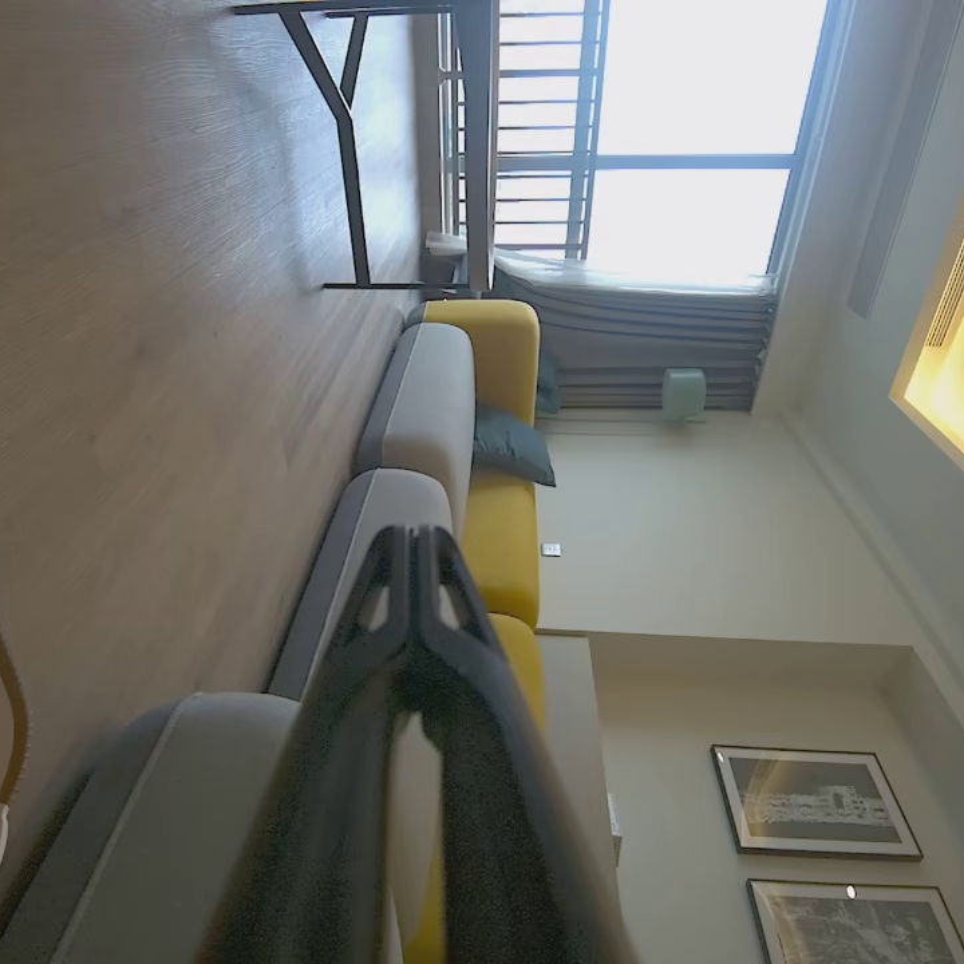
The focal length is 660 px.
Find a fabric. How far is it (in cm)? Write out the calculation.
Pixel: (625, 332)
Endpoints: (624, 407), (635, 288)
Apparent span = √((635 - 624)² + (407 - 288)²) = 120 px
Actual span ≈ 70.8 cm
Distance = focal length × actual span / apparent span = 660 × 70.8 / 120 = 389.4 cm
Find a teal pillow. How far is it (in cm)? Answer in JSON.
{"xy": [512, 450], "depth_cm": 289.7}
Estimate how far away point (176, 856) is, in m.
0.637
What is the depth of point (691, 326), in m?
3.649
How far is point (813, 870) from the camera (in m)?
2.110
